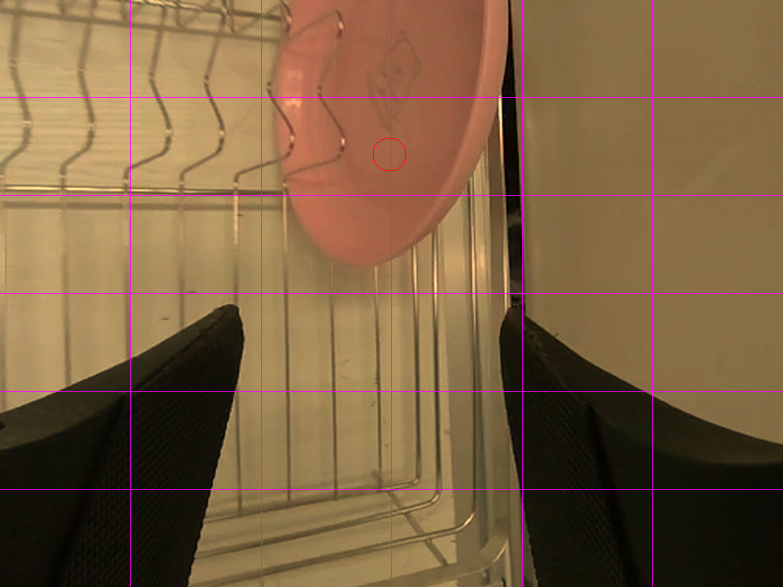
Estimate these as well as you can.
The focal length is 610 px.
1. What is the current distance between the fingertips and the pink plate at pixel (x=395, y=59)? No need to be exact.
20 cm
